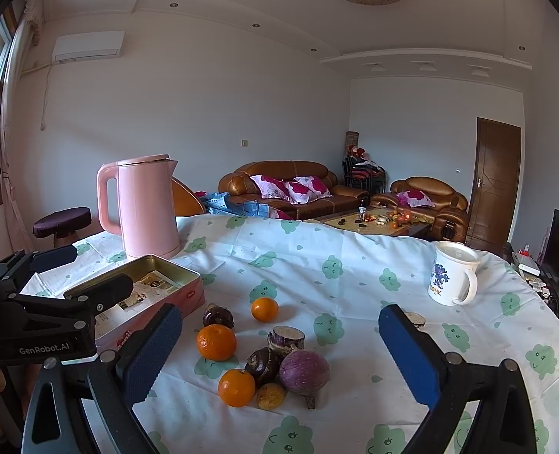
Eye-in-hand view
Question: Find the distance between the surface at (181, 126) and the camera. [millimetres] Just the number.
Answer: 2387

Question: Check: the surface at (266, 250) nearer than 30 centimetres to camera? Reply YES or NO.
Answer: NO

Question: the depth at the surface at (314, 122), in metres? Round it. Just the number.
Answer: 3.80

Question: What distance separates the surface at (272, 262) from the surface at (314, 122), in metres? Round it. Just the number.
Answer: 3.85

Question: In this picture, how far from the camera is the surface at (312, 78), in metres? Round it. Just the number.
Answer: 3.53

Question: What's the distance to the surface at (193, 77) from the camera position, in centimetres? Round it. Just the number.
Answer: 229

